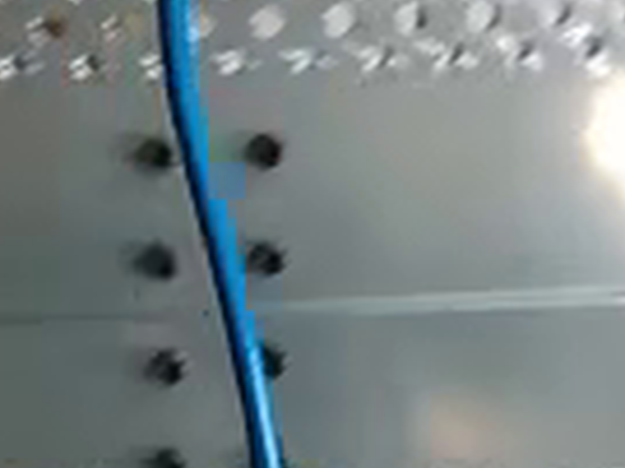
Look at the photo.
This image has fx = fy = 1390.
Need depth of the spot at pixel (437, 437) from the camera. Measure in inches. 16.2 inches.
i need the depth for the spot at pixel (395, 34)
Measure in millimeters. 396 millimeters.
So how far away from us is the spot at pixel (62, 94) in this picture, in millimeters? 389 millimeters.
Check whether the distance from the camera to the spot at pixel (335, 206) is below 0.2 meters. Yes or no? No.
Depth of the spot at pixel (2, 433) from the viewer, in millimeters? 397 millimeters.
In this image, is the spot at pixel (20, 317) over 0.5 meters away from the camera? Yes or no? No.
